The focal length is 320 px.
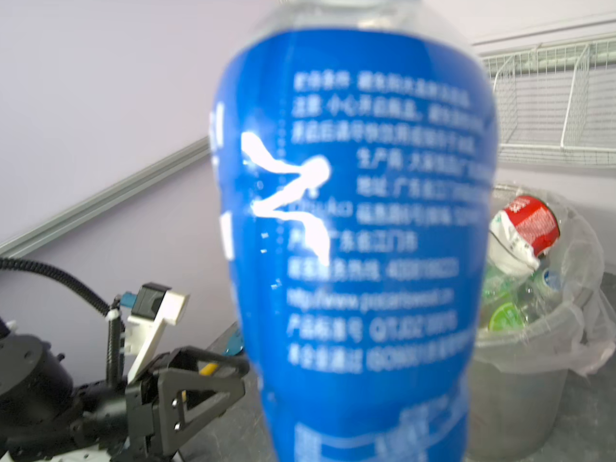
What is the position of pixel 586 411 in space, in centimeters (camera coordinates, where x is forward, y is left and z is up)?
(41.6, -39.7, -24.2)

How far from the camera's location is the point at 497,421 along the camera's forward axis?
0.365m

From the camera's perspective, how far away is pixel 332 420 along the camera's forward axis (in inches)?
2.13

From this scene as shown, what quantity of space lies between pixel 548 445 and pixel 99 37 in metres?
0.952

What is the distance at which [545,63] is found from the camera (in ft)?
1.546

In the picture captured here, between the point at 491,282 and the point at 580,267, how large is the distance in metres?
0.082

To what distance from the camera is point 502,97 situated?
56.3cm

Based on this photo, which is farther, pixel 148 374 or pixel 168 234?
pixel 168 234

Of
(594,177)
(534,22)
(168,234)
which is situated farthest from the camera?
(168,234)

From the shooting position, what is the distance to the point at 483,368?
302 mm

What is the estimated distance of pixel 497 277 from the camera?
1.058 feet

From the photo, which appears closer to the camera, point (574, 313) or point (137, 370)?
point (574, 313)

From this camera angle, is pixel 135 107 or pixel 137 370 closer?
pixel 137 370

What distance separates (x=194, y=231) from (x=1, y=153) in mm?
328

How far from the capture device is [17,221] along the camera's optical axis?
0.629m

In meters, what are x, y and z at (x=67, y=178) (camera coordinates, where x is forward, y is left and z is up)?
(0.656, 0.425, 0.090)

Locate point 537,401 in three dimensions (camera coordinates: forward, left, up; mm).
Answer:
(346, -266, -185)

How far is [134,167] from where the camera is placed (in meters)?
0.711

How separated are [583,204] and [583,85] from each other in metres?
0.223

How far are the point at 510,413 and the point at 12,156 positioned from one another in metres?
0.819

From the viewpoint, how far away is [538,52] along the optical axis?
0.471 m

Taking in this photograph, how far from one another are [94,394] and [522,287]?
44.2 cm

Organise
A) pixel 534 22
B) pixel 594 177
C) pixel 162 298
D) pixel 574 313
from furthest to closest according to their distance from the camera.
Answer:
pixel 594 177 > pixel 534 22 > pixel 162 298 > pixel 574 313
